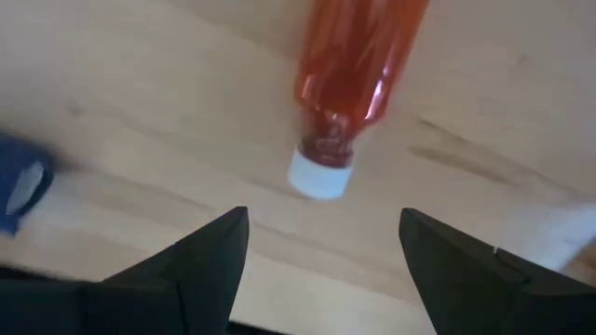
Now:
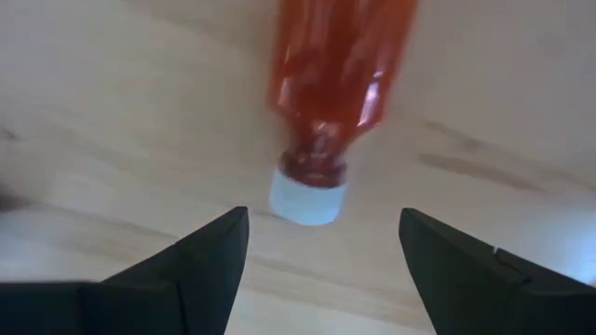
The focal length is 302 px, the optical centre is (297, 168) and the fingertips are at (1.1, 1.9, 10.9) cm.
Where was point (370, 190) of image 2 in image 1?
[371, 173]
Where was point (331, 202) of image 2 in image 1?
[339, 180]
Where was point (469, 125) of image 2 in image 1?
[456, 124]
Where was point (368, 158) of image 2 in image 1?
[371, 146]
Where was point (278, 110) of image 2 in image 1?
[301, 102]
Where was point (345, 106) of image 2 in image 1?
[355, 101]
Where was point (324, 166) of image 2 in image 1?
[336, 150]
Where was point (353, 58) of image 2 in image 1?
[365, 57]
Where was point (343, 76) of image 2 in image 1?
[356, 75]
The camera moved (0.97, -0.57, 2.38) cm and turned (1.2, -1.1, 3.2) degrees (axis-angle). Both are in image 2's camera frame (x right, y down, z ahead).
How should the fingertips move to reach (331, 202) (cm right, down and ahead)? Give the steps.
In image 1: (339, 180)
Lens distortion: small
Corrected for the turn = (339, 180) rotated by (-1.2, 1.1, -3.2) degrees = (346, 184)
Parallax in y = 184 - 202 = -18 px
Pixels from centre = 184 - 168 = 16 px
Depth = (focal length * move down - pixels from centre * move ahead) / parallax = (302 * (-0.57) - 16 * 2.38) / (-18) = (-172.14 - 38.08) / (-18) = -210.22 / (-18) = 11.7 cm
Right of the camera = (x - centre x) * depth / focal length = (331 - 297) * 11.7 / 302 = 1.3 cm
Down from the camera = (y - centre y) * depth / focal length = (202 - 168) * 11.7 / 302 = 1.3 cm
From the fingertips = (right, down, depth) - fingertips = (1.3, 1.3, 11.7) - (1.1, 1.9, 10.9) = (0.2, -0.6, 0.8) cm
Is that point where the fingertips would close? maybe
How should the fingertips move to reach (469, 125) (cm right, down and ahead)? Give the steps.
In image 1: (456, 124)
Lens distortion: small
Corrected for the turn = (456, 124) rotated by (-1.2, 1.1, -3.2) degrees = (460, 121)
Parallax in x = 460 - 469 = -9 px, too small to triangulate
Depth by eye ~ 12.6 cm
Right of the camera = (x - centre x) * depth / focal length = (469 - 297) * 12.6 / 302 = 7.2 cm
Down from the camera = (y - centre y) * depth / focal length = (125 - 168) * 12.6 / 302 = -1.8 cm
From the fingertips = (right, down, depth) - fingertips = (7.2, -1.8, 12.6) - (1.1, 1.9, 10.9) = (6.1, -3.7, 1.7) cm
Is that point where the fingertips would close? no
